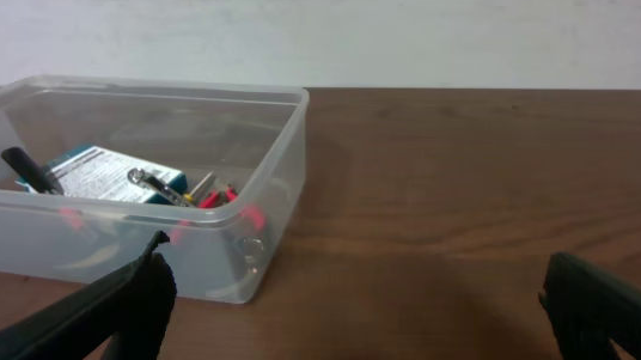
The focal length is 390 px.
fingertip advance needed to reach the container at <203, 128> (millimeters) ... 307
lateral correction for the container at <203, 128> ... left
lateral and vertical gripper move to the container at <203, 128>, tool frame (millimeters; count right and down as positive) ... [-162, 85]
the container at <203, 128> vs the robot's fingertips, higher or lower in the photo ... higher
